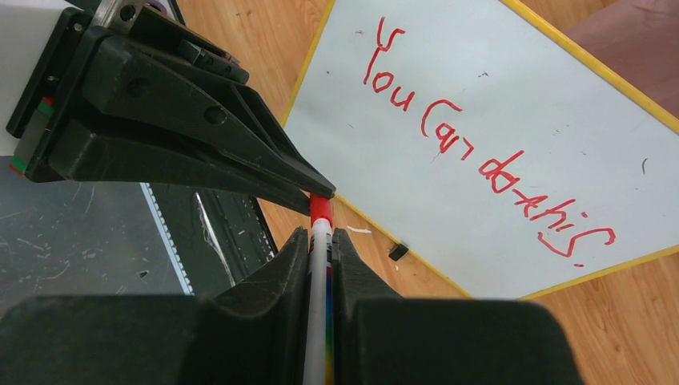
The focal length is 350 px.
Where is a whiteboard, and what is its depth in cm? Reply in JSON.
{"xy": [583, 150], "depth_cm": 26.1}
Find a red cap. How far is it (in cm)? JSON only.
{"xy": [321, 206], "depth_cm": 18.0}
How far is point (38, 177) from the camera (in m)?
0.122
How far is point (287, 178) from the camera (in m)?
0.177
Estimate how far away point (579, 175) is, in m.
0.274
